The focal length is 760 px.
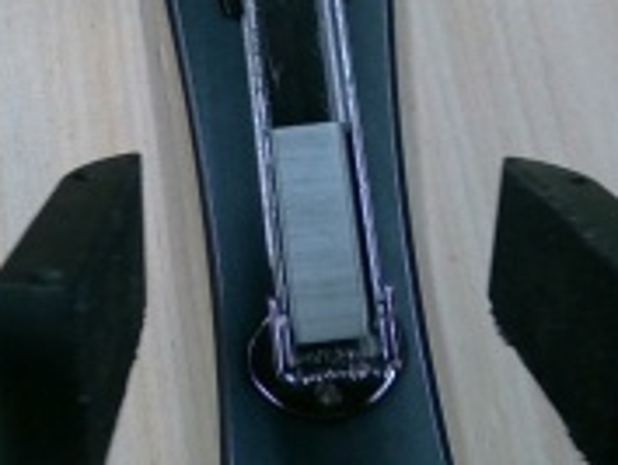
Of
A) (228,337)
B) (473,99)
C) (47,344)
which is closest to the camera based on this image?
(47,344)

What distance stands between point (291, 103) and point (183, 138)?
0.045 metres

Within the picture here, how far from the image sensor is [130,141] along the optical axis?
0.535 feet

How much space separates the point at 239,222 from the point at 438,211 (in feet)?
0.146

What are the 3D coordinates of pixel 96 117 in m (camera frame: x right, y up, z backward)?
(-0.047, 0.025, -0.163)

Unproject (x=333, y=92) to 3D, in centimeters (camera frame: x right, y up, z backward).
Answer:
(0.4, 2.4, -12.7)

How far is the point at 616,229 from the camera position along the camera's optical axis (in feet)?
0.259

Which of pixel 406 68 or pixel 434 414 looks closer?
pixel 434 414

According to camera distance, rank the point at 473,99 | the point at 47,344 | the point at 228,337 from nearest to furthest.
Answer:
the point at 47,344 < the point at 228,337 < the point at 473,99

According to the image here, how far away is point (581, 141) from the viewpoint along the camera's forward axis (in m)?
0.168

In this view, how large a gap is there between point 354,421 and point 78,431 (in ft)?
0.260

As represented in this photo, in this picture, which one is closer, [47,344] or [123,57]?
[47,344]

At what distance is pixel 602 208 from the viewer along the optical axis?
83 millimetres

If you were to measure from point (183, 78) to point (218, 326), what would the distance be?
5.0 cm

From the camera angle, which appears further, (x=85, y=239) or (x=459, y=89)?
(x=459, y=89)

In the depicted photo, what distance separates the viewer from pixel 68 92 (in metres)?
0.163

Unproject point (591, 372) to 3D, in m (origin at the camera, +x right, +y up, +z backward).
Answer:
(0.028, -0.014, -0.079)

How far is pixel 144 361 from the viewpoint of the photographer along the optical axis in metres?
0.158

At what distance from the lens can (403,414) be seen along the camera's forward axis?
0.144 meters

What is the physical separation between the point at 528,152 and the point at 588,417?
0.096 meters

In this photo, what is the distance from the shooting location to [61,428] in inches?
2.83

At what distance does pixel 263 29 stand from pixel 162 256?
0.187ft

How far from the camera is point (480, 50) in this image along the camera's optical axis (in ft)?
0.554
